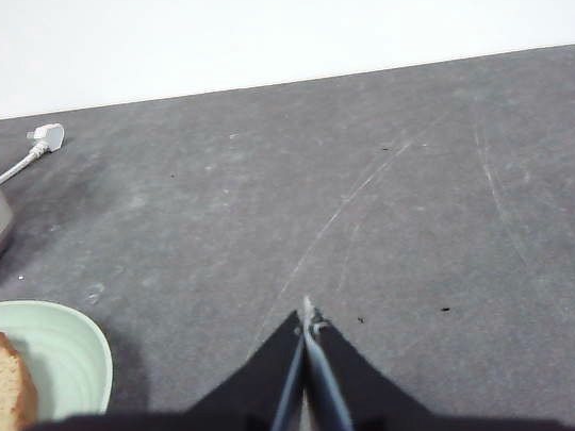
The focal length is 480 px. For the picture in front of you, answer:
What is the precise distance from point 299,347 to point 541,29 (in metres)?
0.770

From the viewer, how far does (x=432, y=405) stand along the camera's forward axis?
9.39 inches

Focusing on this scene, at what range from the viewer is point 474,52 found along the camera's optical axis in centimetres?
72.8

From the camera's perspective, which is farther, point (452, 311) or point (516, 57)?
point (516, 57)

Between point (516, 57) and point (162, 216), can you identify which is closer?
point (162, 216)

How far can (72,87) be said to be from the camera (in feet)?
2.525

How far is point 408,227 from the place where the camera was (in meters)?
0.373

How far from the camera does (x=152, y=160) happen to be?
559mm

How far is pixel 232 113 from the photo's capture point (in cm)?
66.2

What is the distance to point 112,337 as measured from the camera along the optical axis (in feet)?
1.036

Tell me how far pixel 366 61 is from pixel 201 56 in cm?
25.1

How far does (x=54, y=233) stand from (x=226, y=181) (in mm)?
162

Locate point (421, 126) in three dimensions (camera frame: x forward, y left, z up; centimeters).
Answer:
(53.7, -15.0, 10.0)

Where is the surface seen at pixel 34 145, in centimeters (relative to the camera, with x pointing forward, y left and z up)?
(61.6, 31.4, 8.7)

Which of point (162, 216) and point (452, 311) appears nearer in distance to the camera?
point (452, 311)

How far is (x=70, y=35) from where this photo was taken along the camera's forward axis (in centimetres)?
73.1

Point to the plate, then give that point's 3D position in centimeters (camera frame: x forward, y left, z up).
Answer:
(68, 347), at (29.9, 13.4, -8.1)

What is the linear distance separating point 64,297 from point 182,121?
1.159 feet
